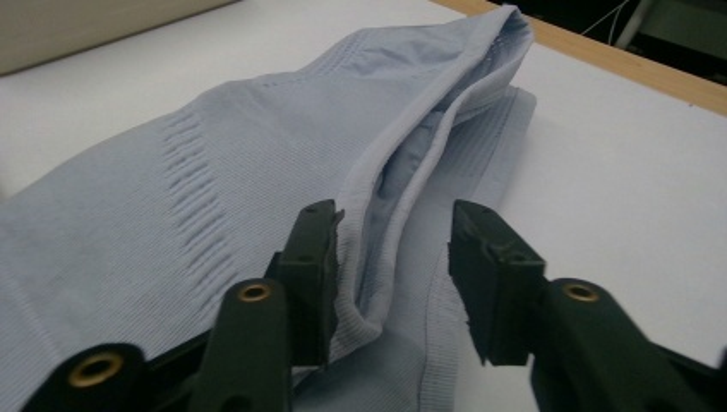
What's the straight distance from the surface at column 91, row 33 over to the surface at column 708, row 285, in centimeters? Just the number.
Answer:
42.7
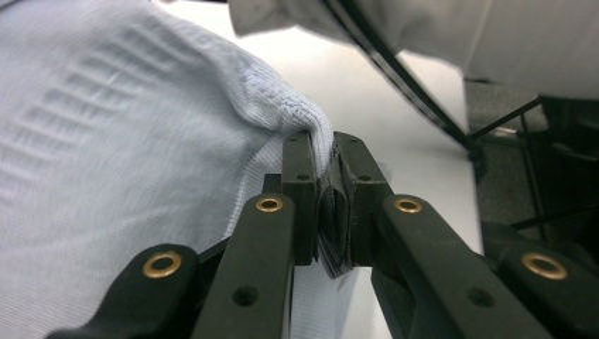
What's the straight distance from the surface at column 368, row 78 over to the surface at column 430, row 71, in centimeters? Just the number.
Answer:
6.5
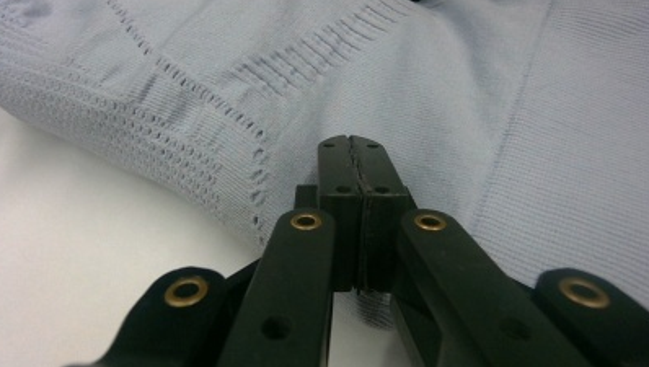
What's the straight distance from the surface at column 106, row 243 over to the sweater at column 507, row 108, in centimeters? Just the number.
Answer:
14.4
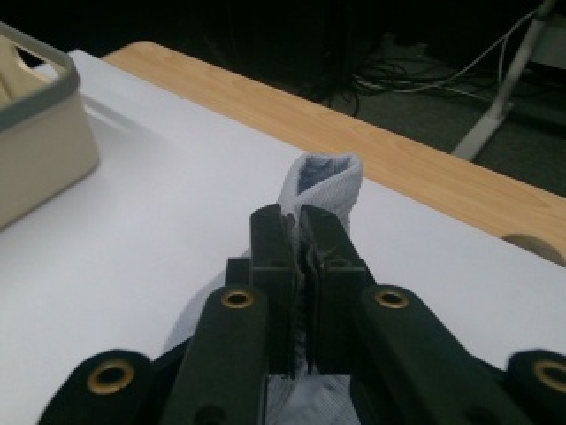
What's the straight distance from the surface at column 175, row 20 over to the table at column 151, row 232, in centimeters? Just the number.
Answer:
131.6
